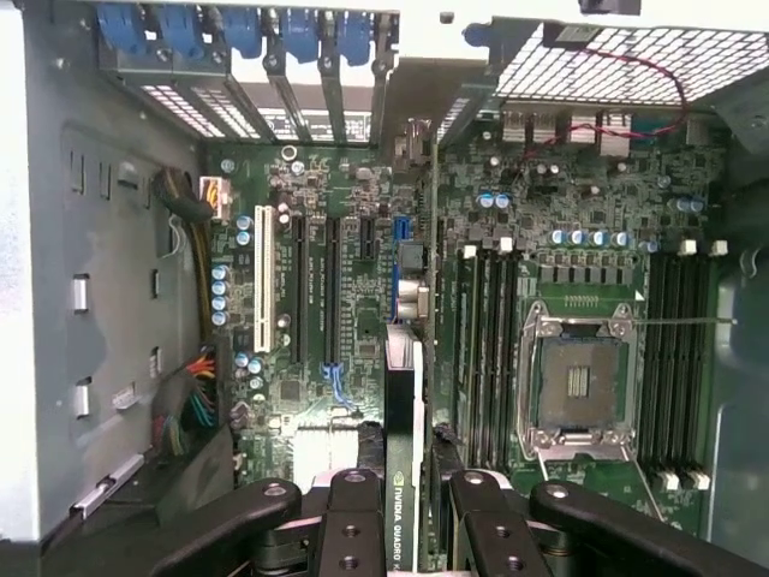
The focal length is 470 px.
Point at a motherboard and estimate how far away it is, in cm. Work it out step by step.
Pixel: (572, 253)
Opposite edges: (214, 298), (711, 338)
Apparent size = sqrt((711 - 214)^2 + (338 - 298)^2) = 499 px
True size: about 31.5 cm
Distance from the camera = focal length * true size / apparent size = 470 * 31.5 / 499 = 29.7 cm
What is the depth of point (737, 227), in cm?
28.9
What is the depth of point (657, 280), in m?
0.297
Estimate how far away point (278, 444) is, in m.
0.296
